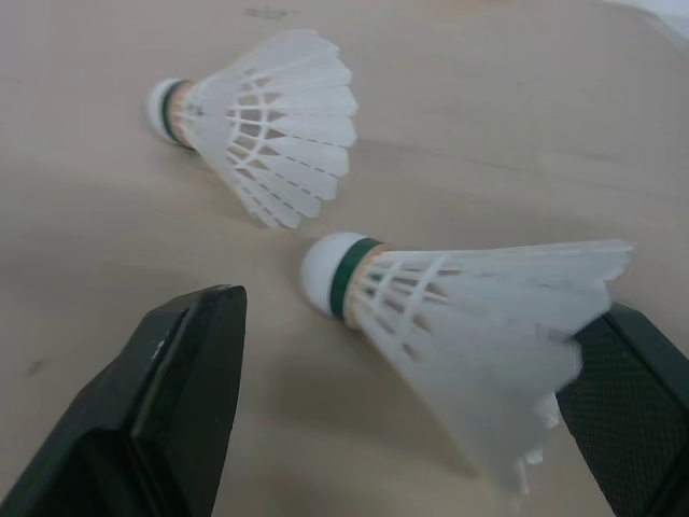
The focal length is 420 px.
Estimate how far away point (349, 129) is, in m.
0.163
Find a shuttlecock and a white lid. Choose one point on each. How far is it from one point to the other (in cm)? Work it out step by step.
Shuttlecock: at (269, 123), depth ≈ 14.7 cm
White lid: at (324, 257), depth ≈ 11.3 cm
Difference in the image plane ≈ 5.2 cm
Depth difference = 14.7 - 11.3 = 3.4 cm
Straight-line distance = sqrt(difference in the image plane^2 + depth difference^2) = sqrt(5.2^2 + 3.4^2) = 6.2 cm
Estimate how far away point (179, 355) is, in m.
0.064
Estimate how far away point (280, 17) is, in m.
0.274
